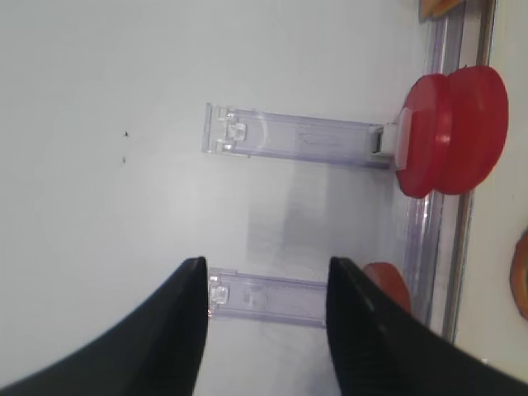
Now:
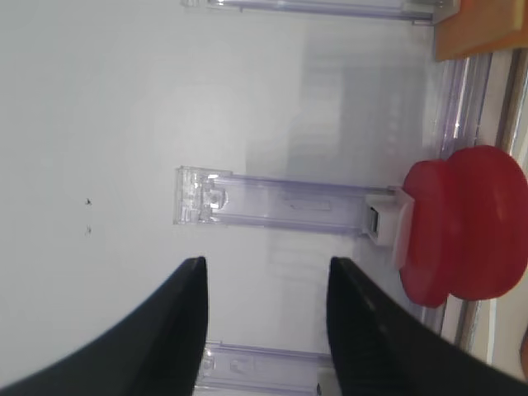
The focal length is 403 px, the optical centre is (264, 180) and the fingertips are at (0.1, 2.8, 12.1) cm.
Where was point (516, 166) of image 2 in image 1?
[496, 72]
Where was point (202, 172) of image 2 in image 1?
[229, 108]
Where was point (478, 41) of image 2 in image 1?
out of view
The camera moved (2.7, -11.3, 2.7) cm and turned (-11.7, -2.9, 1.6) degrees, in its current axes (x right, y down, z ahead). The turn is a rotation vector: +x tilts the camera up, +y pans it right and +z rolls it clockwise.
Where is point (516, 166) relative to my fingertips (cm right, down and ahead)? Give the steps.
In image 1: (496, 72)
Lens distortion: small
With the camera's turn undone = (496, 72) rotated by (11.7, 2.9, -1.6) degrees = (541, -36)
Disparity in y = -36 - 166 = -202 px
Pixels from centre = -36 - 180 = -216 px
Depth = (focal length · move down - pixels from centre · move ahead) / disparity = (403 · (-11.3) - (-216) · 2.7) / (-202) = (-4553.9 - (-583.2)) / (-202) = -3970.7 / (-202) = 19.7 cm
Right of the camera = (x - centre x) · depth / focal length = (516 - 264) · 19.7 / 403 = 12.3 cm
Down from the camera = (y - centre y) · depth / focal length = (166 - 180) · 19.7 / 403 = -0.7 cm
Offset = (right, down, depth) - fingertips = (12.3, -0.7, 19.7) - (0.1, 2.8, 12.1) = (12.2, -3.5, 7.6) cm
Between the fingers? no
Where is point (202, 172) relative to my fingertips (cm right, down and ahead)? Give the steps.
In image 1: (229, 108)
Lens distortion: small
With the camera's turn undone = (229, 108) rotated by (11.7, 2.9, -1.6) degrees = (245, 20)
Disparity in y = 20 - 172 = -152 px
Pixels from centre = 20 - 180 = -160 px
Depth = (focal length · move down - pixels from centre · move ahead) / disparity = (403 · (-11.3) - (-160) · 2.7) / (-152) = (-4553.9 - (-432)) / (-152) = -4121.9 / (-152) = 27.1 cm
Right of the camera = (x - centre x) · depth / focal length = (202 - 264) · 27.1 / 403 = -4.2 cm
Down from the camera = (y - centre y) · depth / focal length = (172 - 180) · 27.1 / 403 = -0.5 cm
Offset = (right, down, depth) - fingertips = (-4.2, -0.5, 27.1) - (0.1, 2.8, 12.1) = (-4.3, -3.3, 15.0) cm
Between the fingers? no
